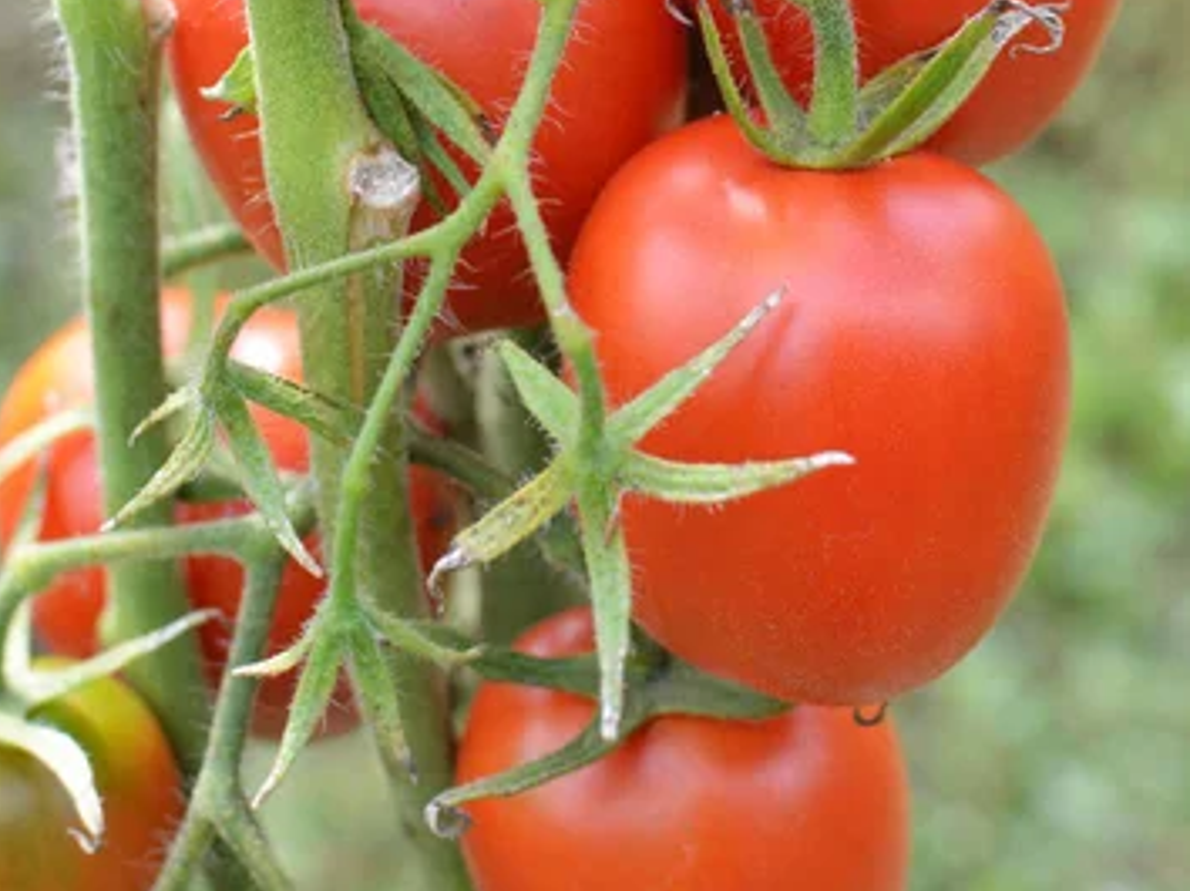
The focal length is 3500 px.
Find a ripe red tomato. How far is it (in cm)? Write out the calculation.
Location: (835, 374)
Endpoints: (727, 119), (895, 690)
Size in the image = sqrt((895 - 727)^2 + (690 - 119)^2) = 595 px
True size: about 6.6 cm
Depth = focal length * true size / size in the image = 3500 * 6.6 / 595 = 38.8 cm
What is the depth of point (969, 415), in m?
0.386
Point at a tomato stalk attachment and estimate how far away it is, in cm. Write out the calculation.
Location: (879, 99)
Endpoints: (717, 85), (1060, 45)
Size in the image = sqrt((1060 - 717)^2 + (85 - 45)^2) = 345 px
True size: about 3.9 cm
Depth = focal length * true size / size in the image = 3500 * 3.9 / 345 = 39.6 cm
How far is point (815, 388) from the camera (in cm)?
38.1
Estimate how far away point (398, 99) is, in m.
0.394
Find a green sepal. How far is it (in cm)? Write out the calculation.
Location: (606, 600)
Endpoints: (600, 489), (616, 738)
Size in the image = sqrt((616 - 600)^2 + (738 - 489)^2) = 250 px
True size: about 2.5 cm
Depth = focal length * true size / size in the image = 3500 * 2.5 / 250 = 35.0 cm
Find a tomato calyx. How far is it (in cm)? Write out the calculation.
Location: (610, 479)
Endpoints: (431, 590), (778, 290)
Size in the image = sqrt((778 - 431)^2 + (590 - 290)^2) = 459 px
True size: about 4.6 cm
Depth = focal length * true size / size in the image = 3500 * 4.6 / 459 = 35.1 cm
